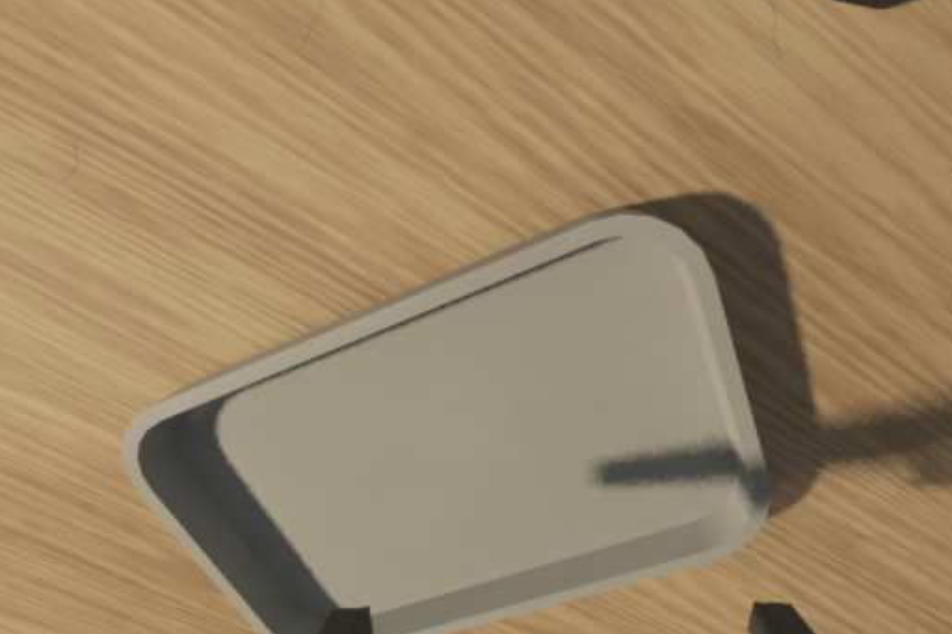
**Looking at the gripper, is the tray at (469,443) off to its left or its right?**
left

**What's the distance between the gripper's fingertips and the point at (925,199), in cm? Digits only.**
12.6

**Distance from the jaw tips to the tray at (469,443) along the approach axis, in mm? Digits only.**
43

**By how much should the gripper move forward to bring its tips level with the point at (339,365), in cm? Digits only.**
4.4

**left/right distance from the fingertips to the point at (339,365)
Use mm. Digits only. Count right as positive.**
-57

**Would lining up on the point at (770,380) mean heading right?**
yes

